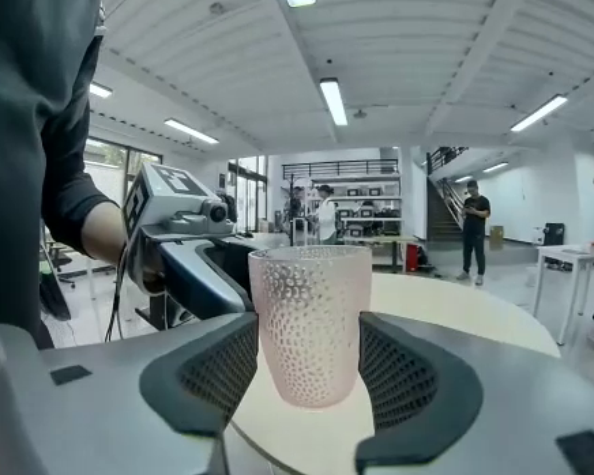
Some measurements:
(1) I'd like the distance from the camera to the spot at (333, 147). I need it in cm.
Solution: 437.2
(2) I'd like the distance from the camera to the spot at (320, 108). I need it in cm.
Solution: 276.7
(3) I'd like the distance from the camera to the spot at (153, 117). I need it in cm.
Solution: 308.4
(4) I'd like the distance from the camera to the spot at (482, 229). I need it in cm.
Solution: 256.4
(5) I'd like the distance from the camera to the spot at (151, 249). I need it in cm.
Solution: 15.0
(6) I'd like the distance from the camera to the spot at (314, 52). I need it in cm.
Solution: 177.5
